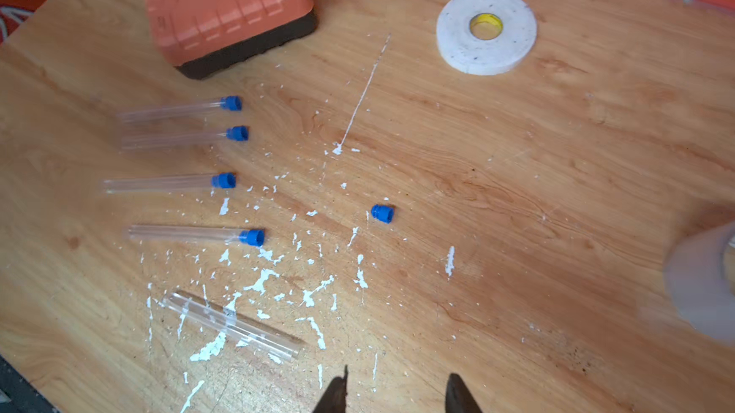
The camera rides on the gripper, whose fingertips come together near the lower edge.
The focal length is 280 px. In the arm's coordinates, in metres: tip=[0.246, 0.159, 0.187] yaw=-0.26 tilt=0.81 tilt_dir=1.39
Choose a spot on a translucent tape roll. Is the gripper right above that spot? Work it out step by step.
Translucent tape roll: at (697, 280)
Going straight down, the gripper lands at: (412, 357)
Gap right in the image ~ 0.236 m
Gap up in the image ~ 0.061 m
Image right, in the arm's axes = (cos(yaw), sin(yaw)) = (cos(-0.26), sin(-0.26)) = (0.966, -0.257)
Image up, in the arm's axes = (-sin(yaw), cos(yaw)) = (0.257, 0.966)
Move = gap right * image right + gap up * image up = 0.236 * (0.966, -0.257) + 0.061 * (0.257, 0.966) = (0.244, -0.002) m
New position = tip + move = (0.246, 0.159) + (0.244, -0.002) = (0.490, 0.157) m
Distance to move = sqrt(0.244**2 + (-0.002)**2) = 0.244 m
Lined up (within 0.02 m)? 0.244 >= 0.02, so no
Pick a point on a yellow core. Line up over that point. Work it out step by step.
Yellow core: at (487, 20)
Going straight down, the gripper lands at: (412, 357)
Gap right in the image ~ 0.100 m
Gap up in the image ~ 0.380 m
Image right, in the arm's axes = (cos(yaw), sin(yaw)) = (cos(-0.26), sin(-0.26)) = (0.966, -0.257)
Image up, in the arm's axes = (-sin(yaw), cos(yaw)) = (0.257, 0.966)
Move = gap right * image right + gap up * image up = 0.100 * (0.966, -0.257) + 0.380 * (0.257, 0.966) = (0.194, 0.341) m
New position = tip + move = (0.246, 0.159) + (0.194, 0.341) = (0.440, 0.500) m
Distance to move = sqrt(0.194**2 + 0.341**2) = 0.392 m
Lined up to begin with (within 0.02 m)? 0.392 >= 0.02, so no
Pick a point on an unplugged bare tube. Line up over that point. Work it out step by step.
Unplugged bare tube: at (232, 327)
Going straight down, the gripper lands at: (412, 357)
Gap right in the image ~ -0.177 m
Gap up in the image ~ 0.022 m
Image right, in the arm's axes = (cos(yaw), sin(yaw)) = (cos(-0.26), sin(-0.26)) = (0.966, -0.257)
Image up, in the arm's axes = (-sin(yaw), cos(yaw)) = (0.257, 0.966)
Move = gap right * image right + gap up * image up = -0.177 * (0.966, -0.257) + 0.022 * (0.257, 0.966) = (-0.165, 0.067) m
New position = tip + move = (0.246, 0.159) + (-0.165, 0.067) = (0.081, 0.226) m
Distance to move = sqrt((-0.165)**2 + 0.067**2) = 0.178 m
Lined up to begin with (within 0.02 m)? 0.178 >= 0.02, so no
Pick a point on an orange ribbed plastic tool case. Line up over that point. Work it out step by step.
Orange ribbed plastic tool case: at (228, 21)
Going straight down, the gripper lands at: (412, 357)
Gap right in the image ~ -0.213 m
Gap up in the image ~ 0.340 m
Image right, in the arm's axes = (cos(yaw), sin(yaw)) = (cos(-0.26), sin(-0.26)) = (0.966, -0.257)
Image up, in the arm's axes = (-sin(yaw), cos(yaw)) = (0.257, 0.966)
Move = gap right * image right + gap up * image up = -0.213 * (0.966, -0.257) + 0.340 * (0.257, 0.966) = (-0.118, 0.383) m
New position = tip + move = (0.246, 0.159) + (-0.118, 0.383) = (0.128, 0.542) m
Distance to move = sqrt((-0.118)**2 + 0.383**2) = 0.401 m
Lined up to begin with (within 0.02 m)? 0.401 >= 0.02, so no
